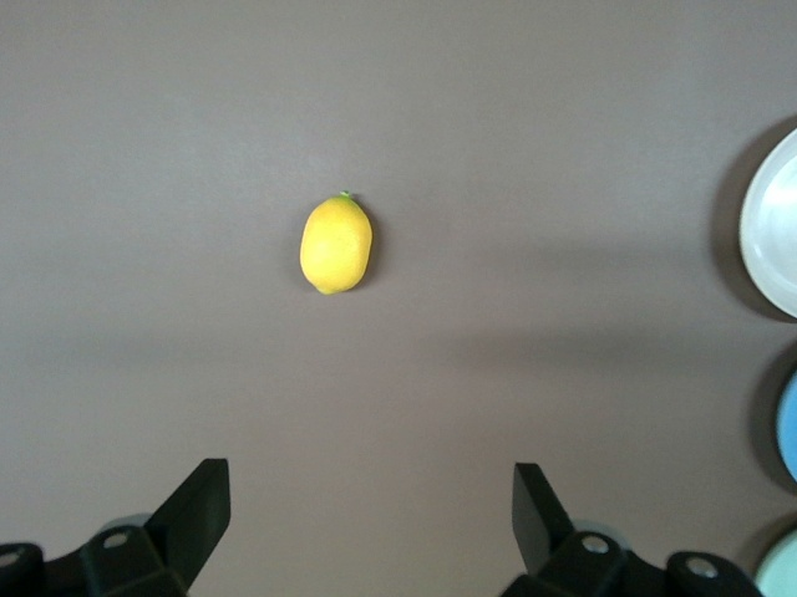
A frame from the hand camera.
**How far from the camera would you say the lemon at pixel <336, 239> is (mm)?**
414 millimetres.

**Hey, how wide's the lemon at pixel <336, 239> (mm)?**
57 millimetres.

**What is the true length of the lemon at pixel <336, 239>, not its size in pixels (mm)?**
97 millimetres.

